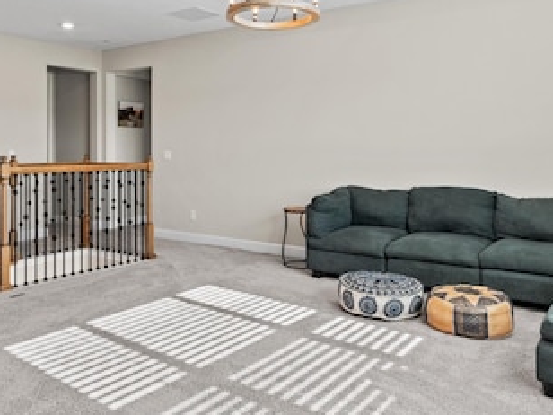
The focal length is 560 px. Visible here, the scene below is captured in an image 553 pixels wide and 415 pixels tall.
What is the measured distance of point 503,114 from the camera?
543 cm

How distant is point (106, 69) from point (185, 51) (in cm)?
173

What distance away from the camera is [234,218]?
7212mm

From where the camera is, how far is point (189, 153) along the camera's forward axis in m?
7.57

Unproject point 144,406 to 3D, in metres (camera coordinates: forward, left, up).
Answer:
(2.85, 0.67, -0.99)

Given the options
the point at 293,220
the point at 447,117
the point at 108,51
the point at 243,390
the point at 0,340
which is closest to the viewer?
the point at 243,390

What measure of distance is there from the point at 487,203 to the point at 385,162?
3.72ft

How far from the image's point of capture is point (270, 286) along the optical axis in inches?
207

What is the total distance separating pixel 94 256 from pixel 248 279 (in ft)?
7.87

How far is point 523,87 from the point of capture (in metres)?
5.31

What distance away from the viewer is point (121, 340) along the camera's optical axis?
373 cm

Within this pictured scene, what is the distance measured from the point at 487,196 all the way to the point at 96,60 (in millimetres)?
6022

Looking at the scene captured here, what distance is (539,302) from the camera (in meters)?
4.64

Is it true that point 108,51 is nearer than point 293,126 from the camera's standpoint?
No

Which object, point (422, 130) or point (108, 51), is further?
point (108, 51)

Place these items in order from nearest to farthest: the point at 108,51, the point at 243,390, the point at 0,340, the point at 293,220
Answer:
the point at 243,390, the point at 0,340, the point at 293,220, the point at 108,51

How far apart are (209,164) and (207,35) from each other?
1.73 metres

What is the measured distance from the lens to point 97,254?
21.6ft

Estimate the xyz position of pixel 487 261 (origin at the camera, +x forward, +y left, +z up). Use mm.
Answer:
(4787, -1684, -413)

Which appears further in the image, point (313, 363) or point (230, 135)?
point (230, 135)

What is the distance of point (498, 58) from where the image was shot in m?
5.40

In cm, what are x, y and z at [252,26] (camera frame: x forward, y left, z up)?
(407, 19, 137)

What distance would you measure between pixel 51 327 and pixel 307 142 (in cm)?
366
